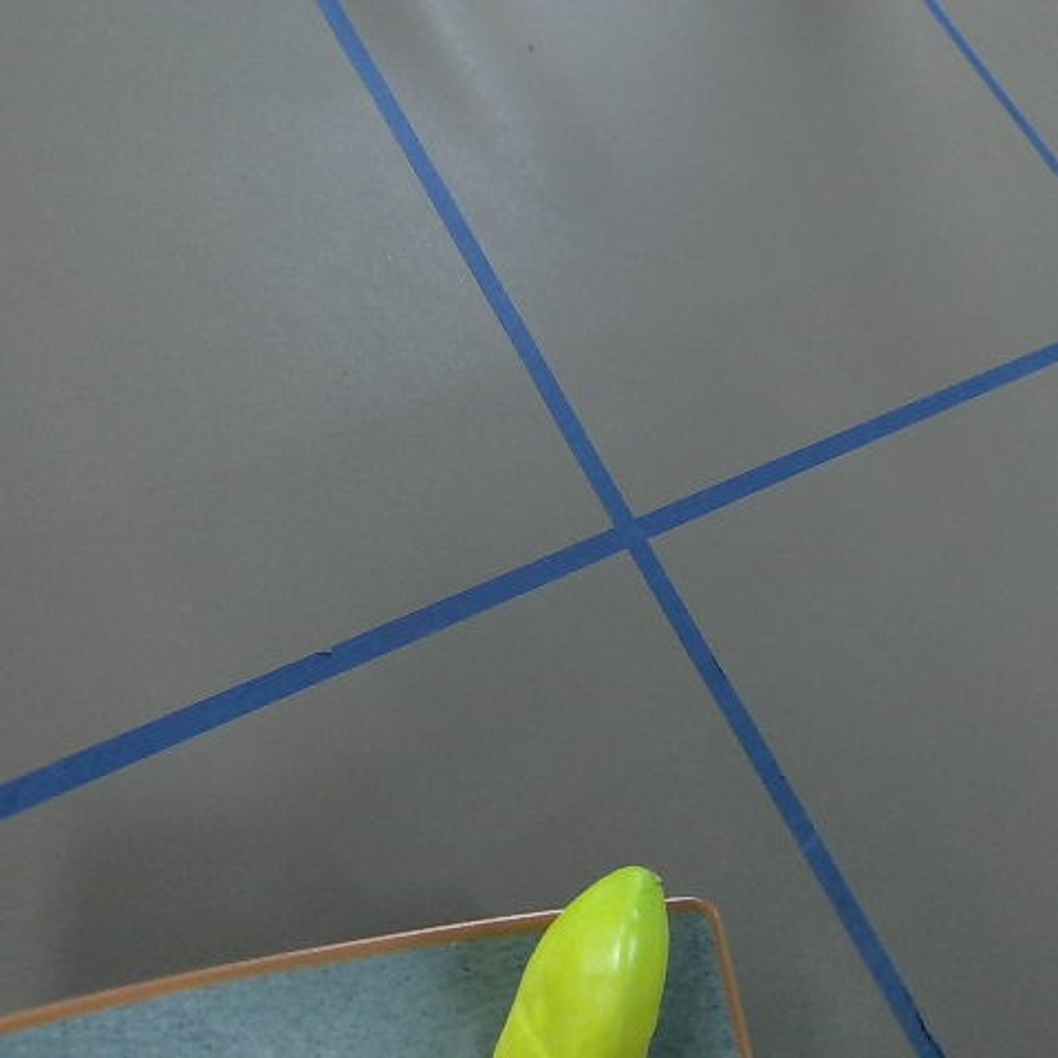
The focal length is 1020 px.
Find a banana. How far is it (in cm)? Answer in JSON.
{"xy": [596, 975], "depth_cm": 25.5}
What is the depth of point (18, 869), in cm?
30.2
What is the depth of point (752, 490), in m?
0.448
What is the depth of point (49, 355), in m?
0.368
